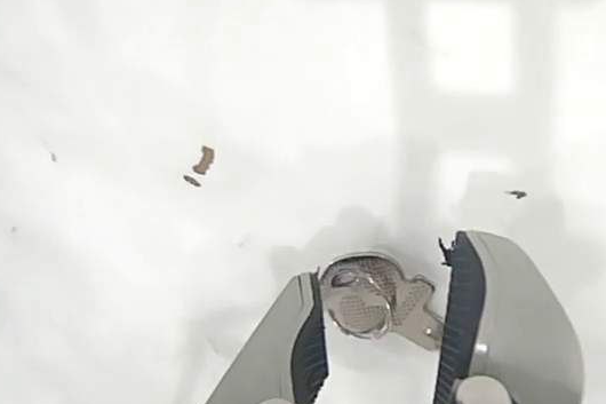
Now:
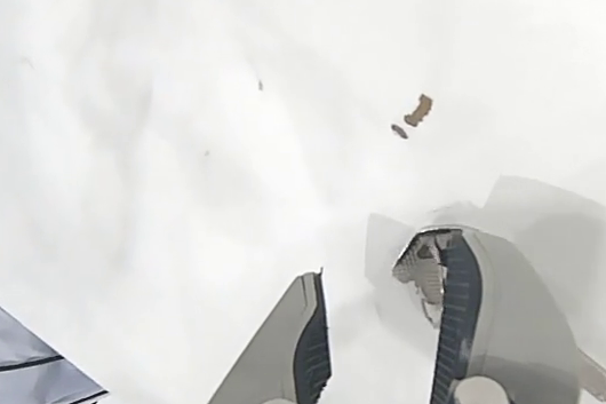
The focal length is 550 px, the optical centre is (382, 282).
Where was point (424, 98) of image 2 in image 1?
[206, 149]
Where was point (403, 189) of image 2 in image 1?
[207, 230]
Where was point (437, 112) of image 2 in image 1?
[219, 158]
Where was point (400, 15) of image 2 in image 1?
[168, 79]
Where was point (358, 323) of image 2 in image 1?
[198, 362]
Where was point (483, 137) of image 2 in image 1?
[264, 173]
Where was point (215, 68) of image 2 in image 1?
[4, 147]
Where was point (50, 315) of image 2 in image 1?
out of view
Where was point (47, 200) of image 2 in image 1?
out of view
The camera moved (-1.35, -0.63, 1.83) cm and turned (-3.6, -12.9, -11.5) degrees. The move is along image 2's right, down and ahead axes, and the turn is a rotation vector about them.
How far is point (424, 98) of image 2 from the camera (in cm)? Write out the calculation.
Match in image 1: (206, 149)
Lens distortion: small
With the camera's turn undone = (206, 149) rotated by (3.6, 12.9, 11.5) degrees = (365, 98)
Parallax in x = 365 - 424 = -59 px
Pixels from centre = 365 - 382 = -17 px
Depth = (focal length × move right - pixels from centre × move ahead) / parallax = (550 × (-1.35) - (-17) × 1.83) / (-59) = (-742.5 - (-31.11)) / (-59) = -711.39 / (-59) = 12.1 cm
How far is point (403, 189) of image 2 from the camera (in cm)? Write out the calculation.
Match in image 1: (207, 230)
Lens distortion: small
With the camera's turn undone = (207, 230) rotated by (3.6, 12.9, 11.5) degrees = (351, 177)
Parallax in x = 351 - 403 = -52 px
Pixels from centre = 351 - 382 = -31 px
Depth = (focal length × move right - pixels from centre × move ahead) / parallax = (550 × (-1.35) - (-31) × 1.83) / (-52) = (-742.5 - (-56.73)) / (-52) = -685.77 / (-52) = 13.2 cm
